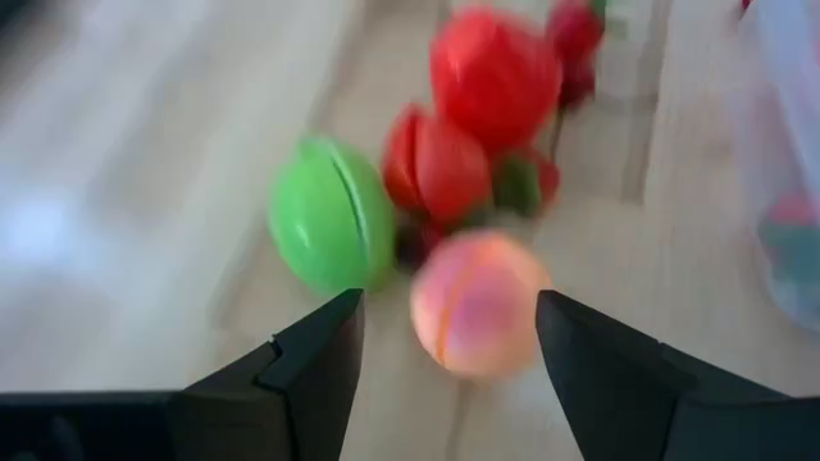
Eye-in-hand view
- To bring the green fruit near (331, 226) to the pink-orange peach, is the motion to the right or to the left in the image?
= right
- Is the large strawberry near (437, 165) too wide to fit between the fingers when they open to 20 millimeters?
= Yes.
- Assuming the large strawberry near (437, 165) stays put, should the pink-orange peach be carried down or up in the picture to reach it?
= up
- what's the camera-frame offset from the large strawberry near (437, 165) to the green fruit near (331, 226) (left/right, up/down, forward/back)? I need it in millimeters. Roughly is fine. Positive means left and up and forward.
= (+41, -25, -11)
